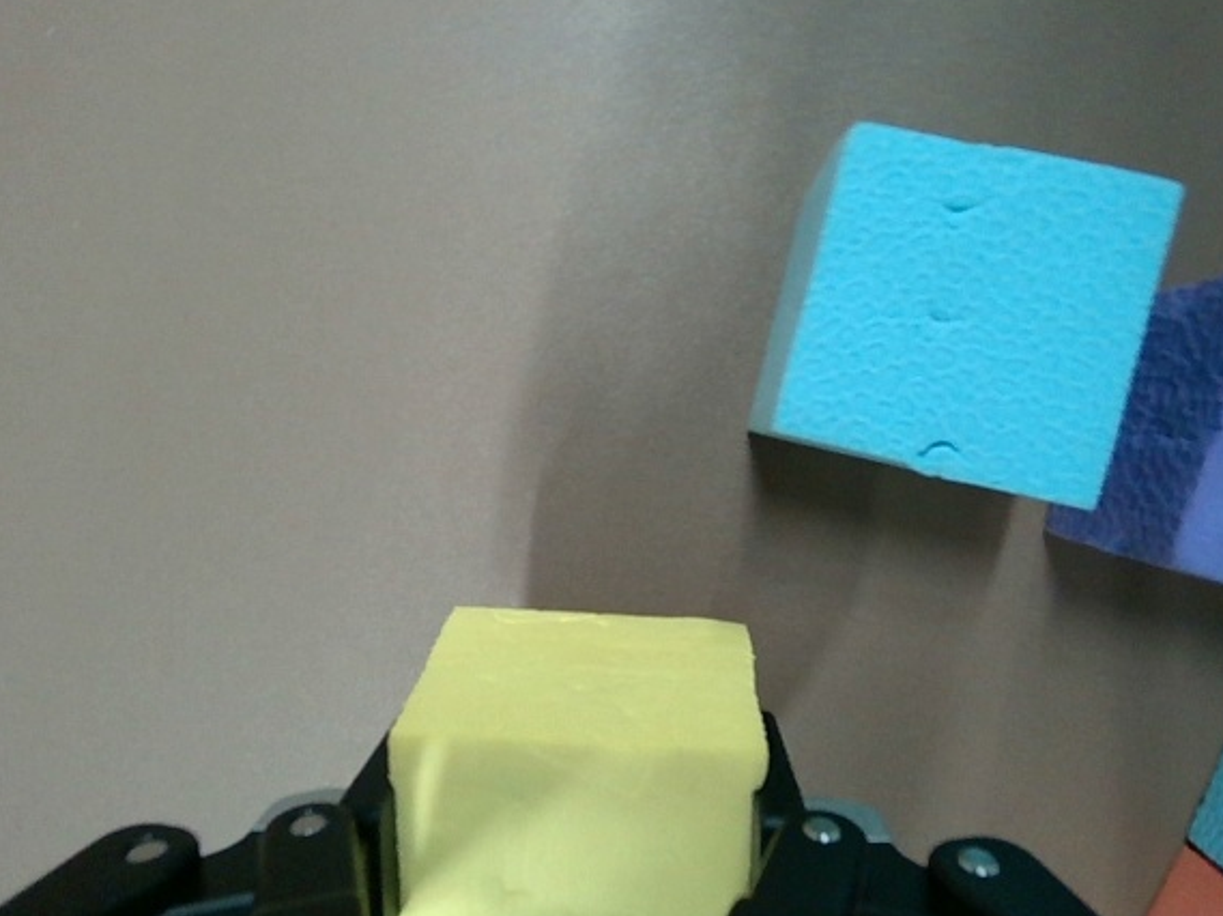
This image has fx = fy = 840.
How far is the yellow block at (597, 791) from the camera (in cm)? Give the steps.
True size ≈ 5.4 cm
Opposite edges: (395, 788), (750, 795)
Size in the image = √((750 − 395)² + (795 − 788)²) = 355 px
Distance = focal length × true size ÷ size in the image = 840 × 5.4 ÷ 355 = 12.8 cm
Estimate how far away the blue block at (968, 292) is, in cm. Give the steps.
True size ≈ 5.8 cm
Opposite edges: (925, 471), (1004, 149)
Size in the image = √((1004 − 925)² + (471 − 149)²) = 332 px
Distance = focal length × true size ÷ size in the image = 840 × 5.8 ÷ 332 = 14.7 cm
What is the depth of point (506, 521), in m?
0.214
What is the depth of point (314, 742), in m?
0.220
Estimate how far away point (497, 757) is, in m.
0.125
